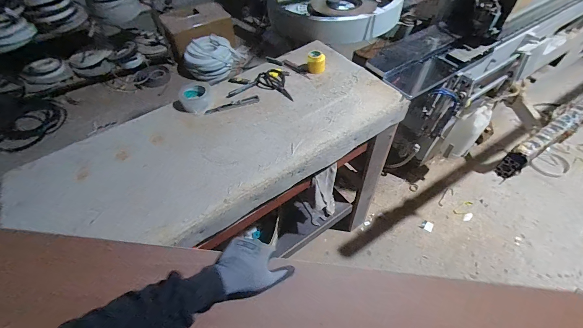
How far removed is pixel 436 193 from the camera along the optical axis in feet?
5.975

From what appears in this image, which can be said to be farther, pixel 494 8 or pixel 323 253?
pixel 323 253

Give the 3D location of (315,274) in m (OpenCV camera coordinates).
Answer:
(0.055, 0.253, 0.624)

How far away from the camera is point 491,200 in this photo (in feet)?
5.746

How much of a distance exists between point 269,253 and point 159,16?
2.435 meters

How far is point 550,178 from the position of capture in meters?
1.838

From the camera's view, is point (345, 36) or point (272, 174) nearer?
point (272, 174)

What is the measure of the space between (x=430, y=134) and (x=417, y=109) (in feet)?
0.584

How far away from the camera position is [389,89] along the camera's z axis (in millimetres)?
979

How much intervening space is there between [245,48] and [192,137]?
204.3 cm

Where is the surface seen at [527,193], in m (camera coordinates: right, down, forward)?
(1.537, 0.195, 1.779)

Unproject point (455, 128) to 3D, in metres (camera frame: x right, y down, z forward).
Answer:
(0.876, -0.187, 1.458)

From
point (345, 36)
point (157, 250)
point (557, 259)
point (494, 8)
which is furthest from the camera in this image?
point (557, 259)

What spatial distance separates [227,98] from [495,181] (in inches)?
72.83

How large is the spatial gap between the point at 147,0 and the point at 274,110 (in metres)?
1.828

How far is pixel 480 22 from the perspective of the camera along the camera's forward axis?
3.596 ft

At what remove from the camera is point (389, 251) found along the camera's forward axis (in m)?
1.612

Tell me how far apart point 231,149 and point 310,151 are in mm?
240

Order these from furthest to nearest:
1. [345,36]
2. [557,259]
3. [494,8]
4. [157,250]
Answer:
[557,259], [345,36], [494,8], [157,250]

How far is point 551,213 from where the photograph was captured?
169.3 centimetres

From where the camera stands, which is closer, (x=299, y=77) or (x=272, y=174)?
(x=272, y=174)

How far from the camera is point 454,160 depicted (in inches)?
75.69

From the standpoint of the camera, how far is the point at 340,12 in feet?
4.524
